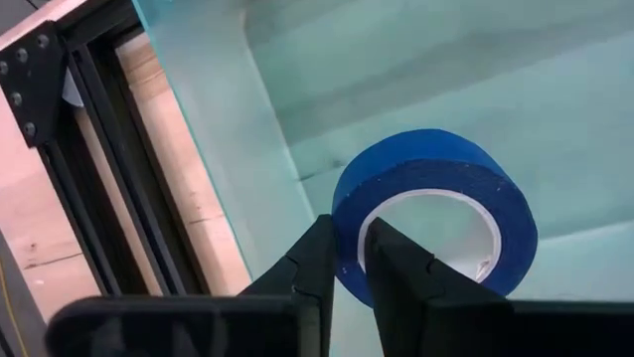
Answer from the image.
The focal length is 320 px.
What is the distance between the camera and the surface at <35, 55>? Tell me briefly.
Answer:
Looks like 7.6 inches.
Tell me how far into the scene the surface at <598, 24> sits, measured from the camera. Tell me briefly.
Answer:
I'd say 5.2 inches.
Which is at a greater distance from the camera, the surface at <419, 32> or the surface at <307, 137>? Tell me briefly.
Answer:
It would be the surface at <307, 137>.
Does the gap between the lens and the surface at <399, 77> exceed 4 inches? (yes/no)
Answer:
Yes
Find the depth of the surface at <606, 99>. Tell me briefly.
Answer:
Roughly 5.4 inches.
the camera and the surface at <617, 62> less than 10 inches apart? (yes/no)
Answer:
Yes
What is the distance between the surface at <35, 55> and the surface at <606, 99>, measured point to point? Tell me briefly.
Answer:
The distance is about 11.9 inches.
